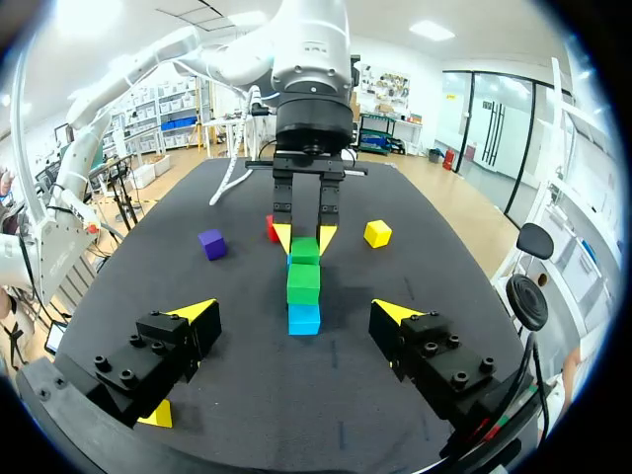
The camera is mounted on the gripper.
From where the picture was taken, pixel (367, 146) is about 364 centimeters away.
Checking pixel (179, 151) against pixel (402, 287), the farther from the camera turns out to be pixel (179, 151).
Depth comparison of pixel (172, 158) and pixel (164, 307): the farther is pixel (172, 158).
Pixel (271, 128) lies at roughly 358 centimeters from the camera.
